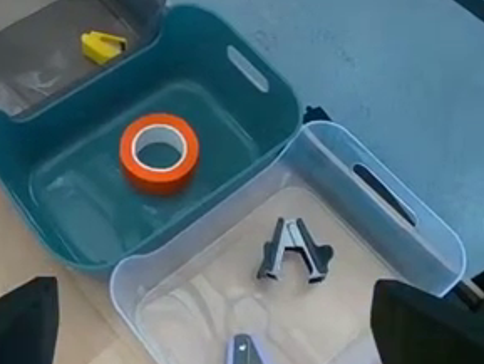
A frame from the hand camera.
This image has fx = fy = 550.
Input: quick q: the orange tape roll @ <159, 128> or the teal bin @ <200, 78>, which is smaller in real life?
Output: The orange tape roll.
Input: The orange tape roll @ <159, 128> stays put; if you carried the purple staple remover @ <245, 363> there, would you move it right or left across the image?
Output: Left.
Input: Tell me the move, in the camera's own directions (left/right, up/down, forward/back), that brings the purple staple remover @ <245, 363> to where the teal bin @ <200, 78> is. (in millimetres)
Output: Left 26 mm / up 217 mm / forward 87 mm.
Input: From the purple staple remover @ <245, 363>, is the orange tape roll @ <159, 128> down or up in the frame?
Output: Up.
